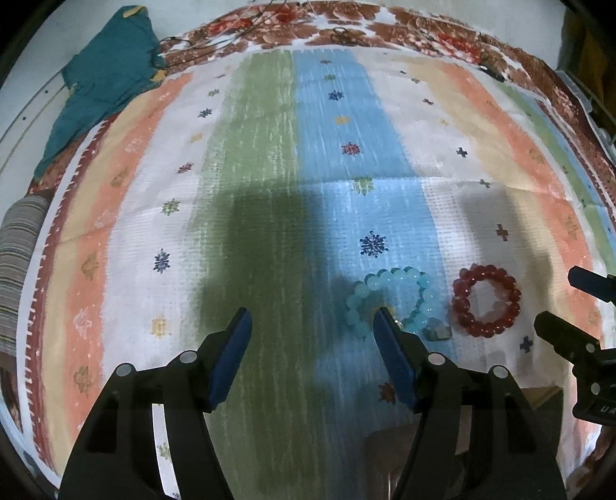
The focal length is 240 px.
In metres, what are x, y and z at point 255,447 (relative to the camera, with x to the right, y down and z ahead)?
(-0.041, 0.140, 0.125)

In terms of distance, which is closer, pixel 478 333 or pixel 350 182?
pixel 478 333

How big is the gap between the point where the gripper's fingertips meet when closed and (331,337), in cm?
4.2

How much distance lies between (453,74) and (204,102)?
0.499 meters

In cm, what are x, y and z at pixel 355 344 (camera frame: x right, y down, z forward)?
(3.1, 6.5, 15.9)

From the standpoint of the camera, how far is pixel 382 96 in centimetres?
27.3

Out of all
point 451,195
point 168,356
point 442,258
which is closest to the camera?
point 168,356

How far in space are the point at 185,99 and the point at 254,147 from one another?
22.2cm

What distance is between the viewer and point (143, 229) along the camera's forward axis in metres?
0.200

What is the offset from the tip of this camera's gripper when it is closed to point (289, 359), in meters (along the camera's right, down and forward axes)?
(-0.016, 0.040, 0.024)

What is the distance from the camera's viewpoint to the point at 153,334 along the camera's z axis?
16.1 cm

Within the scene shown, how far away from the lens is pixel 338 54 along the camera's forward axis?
13.53 inches

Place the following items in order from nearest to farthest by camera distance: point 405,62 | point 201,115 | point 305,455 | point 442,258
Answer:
point 305,455 → point 442,258 → point 201,115 → point 405,62

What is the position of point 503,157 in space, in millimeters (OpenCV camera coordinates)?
(263, -134, 227)

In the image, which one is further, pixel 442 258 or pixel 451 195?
pixel 451 195

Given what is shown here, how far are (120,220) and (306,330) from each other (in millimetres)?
244

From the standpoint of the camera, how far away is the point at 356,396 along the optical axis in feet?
0.472

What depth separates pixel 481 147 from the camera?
0.764 ft

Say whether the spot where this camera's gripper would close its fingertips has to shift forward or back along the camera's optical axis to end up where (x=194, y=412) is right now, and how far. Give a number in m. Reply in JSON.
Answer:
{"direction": "back", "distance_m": 0.080}

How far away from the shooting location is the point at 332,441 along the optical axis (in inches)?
5.05

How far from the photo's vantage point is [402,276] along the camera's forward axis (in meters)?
0.175

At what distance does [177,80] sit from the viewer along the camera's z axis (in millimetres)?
346

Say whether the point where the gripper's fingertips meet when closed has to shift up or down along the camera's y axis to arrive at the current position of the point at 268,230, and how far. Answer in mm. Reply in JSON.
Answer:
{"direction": "up", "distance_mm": 54}

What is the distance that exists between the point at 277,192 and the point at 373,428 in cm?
21.3

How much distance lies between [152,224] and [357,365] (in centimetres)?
23.0

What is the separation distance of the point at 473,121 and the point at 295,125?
27.2 centimetres

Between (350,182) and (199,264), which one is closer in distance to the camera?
(199,264)
